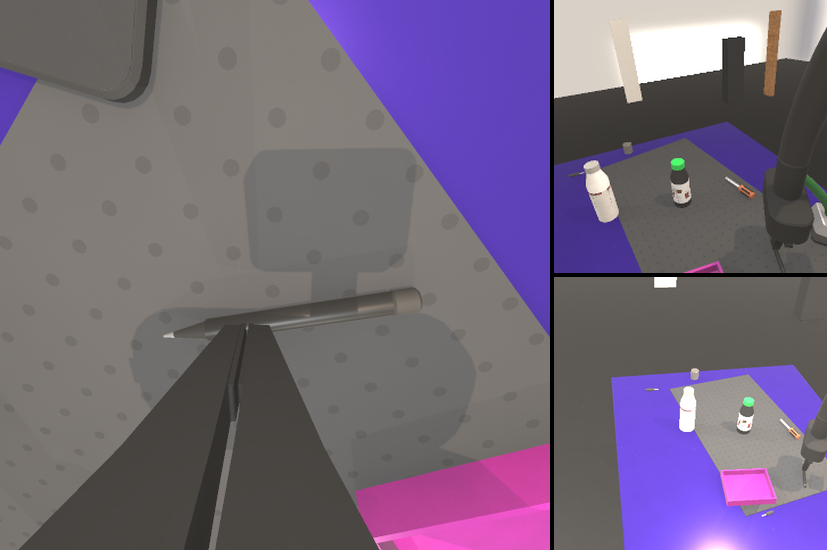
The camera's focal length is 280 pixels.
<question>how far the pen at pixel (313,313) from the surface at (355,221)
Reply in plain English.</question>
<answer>The distance separating the pen at pixel (313,313) and the surface at (355,221) is roughly 0.034 m.</answer>
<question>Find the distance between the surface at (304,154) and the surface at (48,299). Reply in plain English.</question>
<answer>The straight-line distance between the surface at (304,154) and the surface at (48,299) is 0.111 m.</answer>
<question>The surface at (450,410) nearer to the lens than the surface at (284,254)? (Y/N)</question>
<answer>N</answer>
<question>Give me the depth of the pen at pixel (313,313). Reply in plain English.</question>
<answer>Along the camera's viewing axis, the pen at pixel (313,313) is 0.097 m out.</answer>
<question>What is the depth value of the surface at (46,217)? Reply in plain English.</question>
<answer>From where the picture was taken, the surface at (46,217) is about 0.098 m away.</answer>
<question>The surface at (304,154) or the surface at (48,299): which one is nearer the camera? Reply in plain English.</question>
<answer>Looking at the surface at (304,154) and the surface at (48,299), what sits nearer the lens is the surface at (304,154).</answer>
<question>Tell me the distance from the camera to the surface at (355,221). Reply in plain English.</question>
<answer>Relative to the camera, the surface at (355,221) sits at a depth of 0.092 m.</answer>
